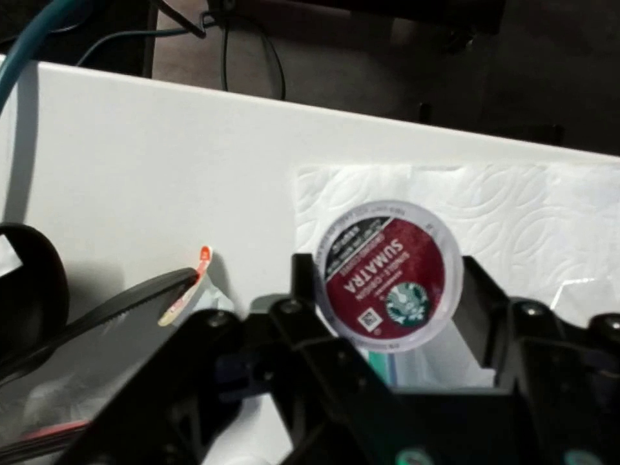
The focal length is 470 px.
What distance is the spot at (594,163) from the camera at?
263 millimeters
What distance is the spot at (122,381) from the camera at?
266 millimeters
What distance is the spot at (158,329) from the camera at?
262 millimeters
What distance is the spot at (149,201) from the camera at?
248 millimeters
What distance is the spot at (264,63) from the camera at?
1067 millimeters
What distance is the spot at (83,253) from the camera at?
250 millimeters
